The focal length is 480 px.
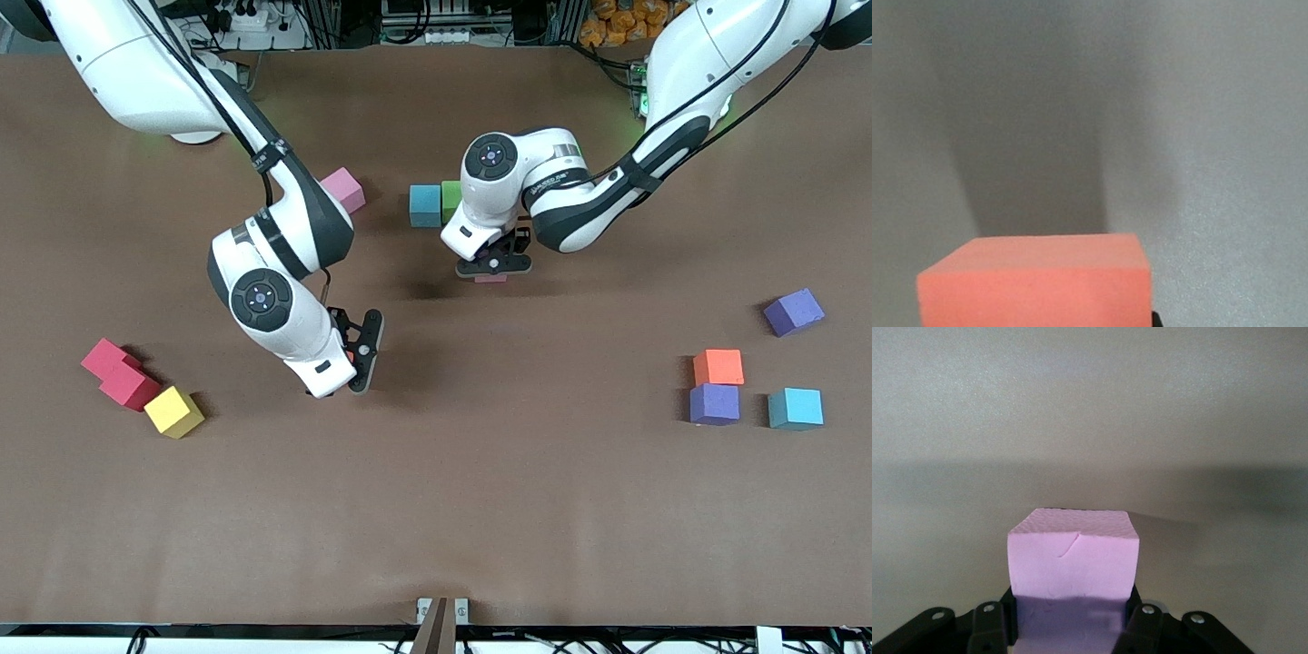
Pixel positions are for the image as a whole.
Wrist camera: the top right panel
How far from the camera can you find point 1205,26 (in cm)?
23.3

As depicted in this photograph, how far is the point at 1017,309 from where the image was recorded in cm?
12.0

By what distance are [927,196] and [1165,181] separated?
0.406ft

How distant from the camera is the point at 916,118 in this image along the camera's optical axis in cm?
24.6

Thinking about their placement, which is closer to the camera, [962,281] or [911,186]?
[962,281]

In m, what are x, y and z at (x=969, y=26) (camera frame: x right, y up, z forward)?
(-0.061, 0.069, 0.241)

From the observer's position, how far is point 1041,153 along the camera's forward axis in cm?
24.4

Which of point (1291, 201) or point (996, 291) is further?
point (1291, 201)

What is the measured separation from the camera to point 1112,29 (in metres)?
0.236

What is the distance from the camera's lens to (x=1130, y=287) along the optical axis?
0.120m

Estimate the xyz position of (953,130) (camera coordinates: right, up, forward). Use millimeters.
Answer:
(-70, 17, 246)

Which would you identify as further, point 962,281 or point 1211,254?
point 1211,254

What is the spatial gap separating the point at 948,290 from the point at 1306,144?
0.186 meters

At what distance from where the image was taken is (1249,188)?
0.783ft

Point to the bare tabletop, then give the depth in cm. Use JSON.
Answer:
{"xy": [1277, 44], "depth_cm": 23.1}

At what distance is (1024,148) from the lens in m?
0.245

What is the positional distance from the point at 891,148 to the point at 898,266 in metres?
0.063

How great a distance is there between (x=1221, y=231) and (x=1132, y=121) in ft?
0.233
